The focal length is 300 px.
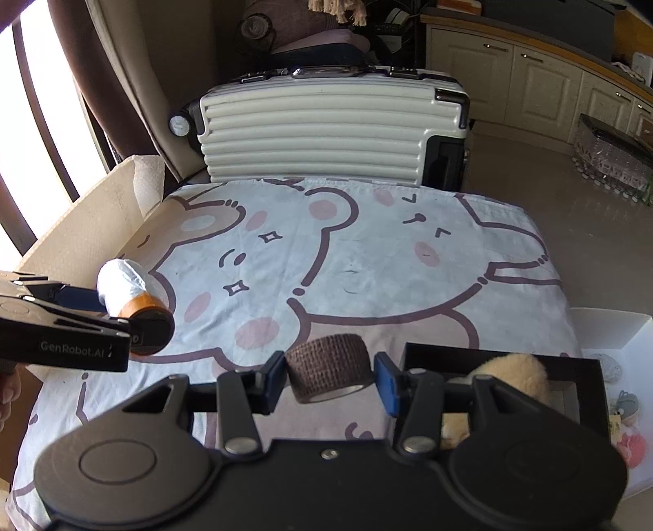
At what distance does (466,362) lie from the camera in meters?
0.234

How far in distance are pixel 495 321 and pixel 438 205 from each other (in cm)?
22.3

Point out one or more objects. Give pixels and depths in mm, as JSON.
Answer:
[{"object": "brown tape roll", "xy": [329, 366], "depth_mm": 123}]

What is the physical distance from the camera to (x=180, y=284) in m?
0.389

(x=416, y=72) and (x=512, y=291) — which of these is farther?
(x=416, y=72)

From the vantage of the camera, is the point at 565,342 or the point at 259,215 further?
the point at 259,215

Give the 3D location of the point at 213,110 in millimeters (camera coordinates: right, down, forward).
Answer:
(-213, -306, 448)

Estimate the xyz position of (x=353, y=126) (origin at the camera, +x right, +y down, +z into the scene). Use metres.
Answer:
(0.033, -0.252, 0.444)

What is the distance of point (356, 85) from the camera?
39.4cm

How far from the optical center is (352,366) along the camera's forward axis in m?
0.124

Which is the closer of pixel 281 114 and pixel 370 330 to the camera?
pixel 370 330

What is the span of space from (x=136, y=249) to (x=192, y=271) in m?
0.169

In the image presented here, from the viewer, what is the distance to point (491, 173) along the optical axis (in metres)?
0.894

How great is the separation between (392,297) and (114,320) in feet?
0.935

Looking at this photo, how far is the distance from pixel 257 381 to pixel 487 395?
0.072m

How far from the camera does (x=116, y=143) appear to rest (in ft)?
1.481

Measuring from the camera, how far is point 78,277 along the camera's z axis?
373 mm

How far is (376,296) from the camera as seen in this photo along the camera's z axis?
1.152 ft
